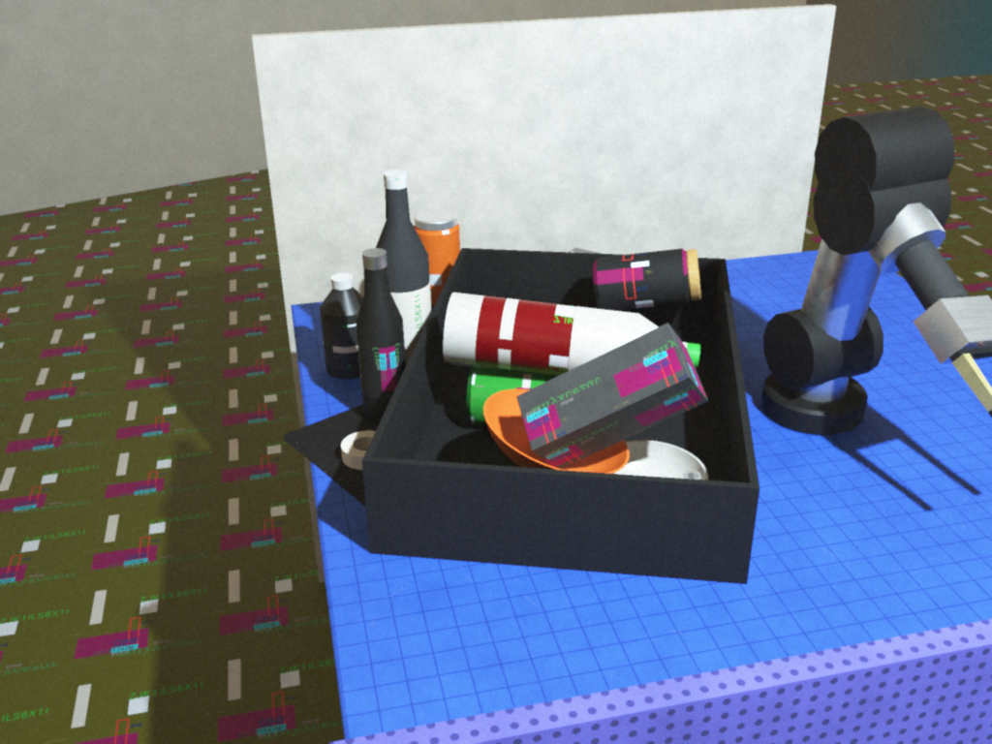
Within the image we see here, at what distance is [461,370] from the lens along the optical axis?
4.784ft

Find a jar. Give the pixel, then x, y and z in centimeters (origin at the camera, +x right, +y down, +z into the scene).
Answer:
(646, 279), at (21.2, -13.0, 142.1)

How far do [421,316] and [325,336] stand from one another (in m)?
0.156

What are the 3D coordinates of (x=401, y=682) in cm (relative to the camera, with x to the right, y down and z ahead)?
(-8.7, 28.6, 93.2)

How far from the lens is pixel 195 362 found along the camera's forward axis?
3.124 m

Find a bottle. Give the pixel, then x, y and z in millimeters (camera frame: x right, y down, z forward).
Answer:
[379, 337], at (-146, -43, 1270)

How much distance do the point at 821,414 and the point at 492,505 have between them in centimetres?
48.5

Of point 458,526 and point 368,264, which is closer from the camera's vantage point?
point 458,526

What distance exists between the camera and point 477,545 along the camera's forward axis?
1.072 metres

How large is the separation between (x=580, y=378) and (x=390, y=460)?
0.223m

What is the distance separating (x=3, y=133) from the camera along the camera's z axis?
4.225m

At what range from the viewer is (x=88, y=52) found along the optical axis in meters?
4.275

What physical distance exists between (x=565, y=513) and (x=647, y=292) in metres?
0.489

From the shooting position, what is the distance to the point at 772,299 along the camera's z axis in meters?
1.667

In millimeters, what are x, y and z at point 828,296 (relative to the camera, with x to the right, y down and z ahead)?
(403, -91, 1225)

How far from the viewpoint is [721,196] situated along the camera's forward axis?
1.991 metres

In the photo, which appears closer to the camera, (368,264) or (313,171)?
(368,264)

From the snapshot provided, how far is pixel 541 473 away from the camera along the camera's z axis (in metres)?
1.017

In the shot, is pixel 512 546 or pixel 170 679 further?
pixel 170 679
